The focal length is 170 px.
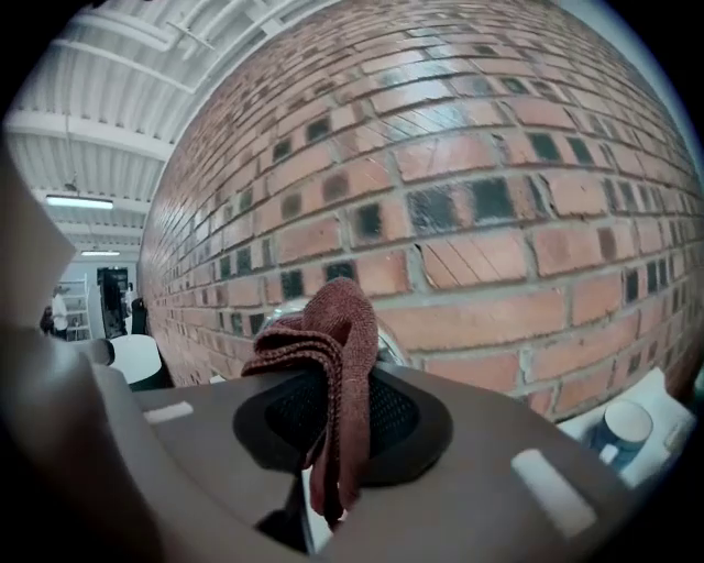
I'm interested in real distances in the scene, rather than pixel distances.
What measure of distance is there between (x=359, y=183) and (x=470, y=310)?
0.645 feet

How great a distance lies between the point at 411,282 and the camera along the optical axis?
17.5 cm

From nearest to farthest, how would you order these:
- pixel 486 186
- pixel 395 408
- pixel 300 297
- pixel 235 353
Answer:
1. pixel 395 408
2. pixel 486 186
3. pixel 300 297
4. pixel 235 353

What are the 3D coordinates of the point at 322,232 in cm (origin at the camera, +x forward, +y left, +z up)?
(21.5, 3.9, 6.2)

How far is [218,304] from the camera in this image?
0.335m

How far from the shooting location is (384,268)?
0.186m

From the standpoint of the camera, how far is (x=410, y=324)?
0.176 metres

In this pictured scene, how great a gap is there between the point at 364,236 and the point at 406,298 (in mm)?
86

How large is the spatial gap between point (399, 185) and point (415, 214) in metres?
0.041

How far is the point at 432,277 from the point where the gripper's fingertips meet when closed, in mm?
123

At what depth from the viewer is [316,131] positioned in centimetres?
21.3

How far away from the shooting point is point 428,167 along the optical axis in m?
0.159

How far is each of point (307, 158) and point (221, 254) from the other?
28.1cm

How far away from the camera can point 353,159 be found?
7.61 inches

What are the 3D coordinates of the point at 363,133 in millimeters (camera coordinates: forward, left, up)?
(185, -16, 201)

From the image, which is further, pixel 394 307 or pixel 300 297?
pixel 300 297

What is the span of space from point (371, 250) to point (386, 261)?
22 mm

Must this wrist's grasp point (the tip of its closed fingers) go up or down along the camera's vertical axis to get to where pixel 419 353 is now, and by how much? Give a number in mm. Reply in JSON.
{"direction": "down", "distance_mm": 32}

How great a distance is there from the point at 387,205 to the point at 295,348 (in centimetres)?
17.2

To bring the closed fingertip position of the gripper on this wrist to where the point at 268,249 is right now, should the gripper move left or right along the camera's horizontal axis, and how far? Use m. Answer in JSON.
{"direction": "left", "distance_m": 0.130}

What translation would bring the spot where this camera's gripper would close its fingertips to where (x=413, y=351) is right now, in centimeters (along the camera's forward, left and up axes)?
(6.9, -7.7, -3.0)

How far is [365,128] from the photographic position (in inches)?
7.23

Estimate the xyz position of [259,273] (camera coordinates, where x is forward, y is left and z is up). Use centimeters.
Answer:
(26.7, 16.1, 1.0)

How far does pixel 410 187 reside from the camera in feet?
0.555

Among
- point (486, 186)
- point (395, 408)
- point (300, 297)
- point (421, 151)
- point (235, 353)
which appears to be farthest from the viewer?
point (235, 353)

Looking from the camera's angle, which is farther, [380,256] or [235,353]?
[235,353]

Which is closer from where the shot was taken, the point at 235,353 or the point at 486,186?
the point at 486,186
